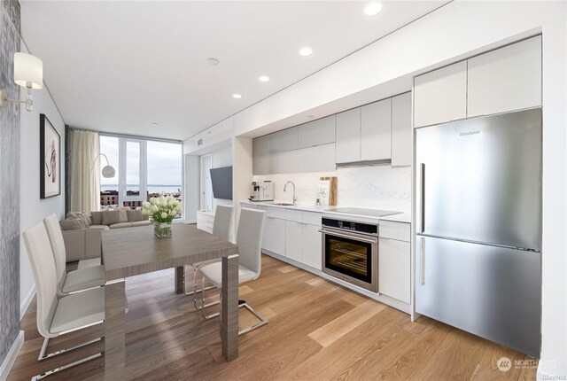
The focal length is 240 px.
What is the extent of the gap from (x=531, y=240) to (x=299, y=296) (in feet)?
6.80

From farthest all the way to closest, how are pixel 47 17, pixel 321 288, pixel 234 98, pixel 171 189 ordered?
pixel 171 189 > pixel 234 98 > pixel 321 288 > pixel 47 17

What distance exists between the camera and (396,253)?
8.02ft

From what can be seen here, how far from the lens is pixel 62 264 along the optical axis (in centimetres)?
215

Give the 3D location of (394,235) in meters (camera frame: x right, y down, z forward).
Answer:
(1.12, 0.45, 2.45)

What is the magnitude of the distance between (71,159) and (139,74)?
4537 millimetres

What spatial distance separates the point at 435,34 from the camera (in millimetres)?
1994

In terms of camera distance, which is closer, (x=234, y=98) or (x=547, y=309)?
(x=547, y=309)

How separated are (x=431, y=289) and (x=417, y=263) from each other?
0.23m

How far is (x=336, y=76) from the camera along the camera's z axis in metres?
2.81

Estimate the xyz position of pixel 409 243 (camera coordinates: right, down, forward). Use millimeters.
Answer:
(1208, 505, 2336)

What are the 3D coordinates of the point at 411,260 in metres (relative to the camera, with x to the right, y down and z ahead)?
(1.21, 0.66, 2.31)

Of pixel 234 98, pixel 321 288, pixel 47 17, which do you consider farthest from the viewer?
pixel 234 98

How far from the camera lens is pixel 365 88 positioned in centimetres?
252

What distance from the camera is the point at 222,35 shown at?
7.67 ft

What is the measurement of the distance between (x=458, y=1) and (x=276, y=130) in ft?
9.85

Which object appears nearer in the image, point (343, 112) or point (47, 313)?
point (47, 313)

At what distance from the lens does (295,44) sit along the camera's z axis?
248cm

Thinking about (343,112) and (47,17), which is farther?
(343,112)

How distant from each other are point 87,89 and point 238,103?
224 cm

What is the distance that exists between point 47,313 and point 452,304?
2.85 metres

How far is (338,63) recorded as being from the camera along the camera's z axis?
277 cm

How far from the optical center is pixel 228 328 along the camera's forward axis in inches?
67.9
